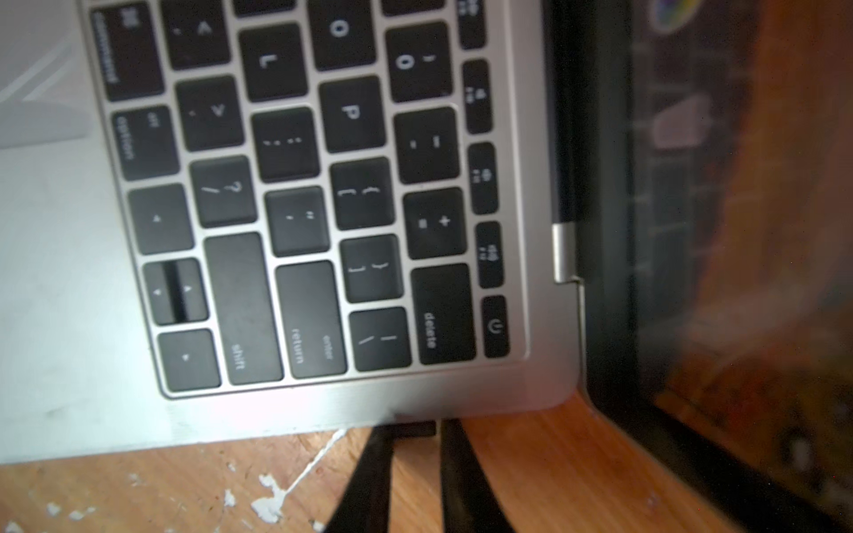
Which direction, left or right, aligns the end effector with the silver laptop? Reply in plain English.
Compared with the jaws, the silver laptop is off to the left.
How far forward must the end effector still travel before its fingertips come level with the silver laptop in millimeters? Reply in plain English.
Along the gripper's pointing direction, the silver laptop lies ahead of the fingertips by 11 millimetres.
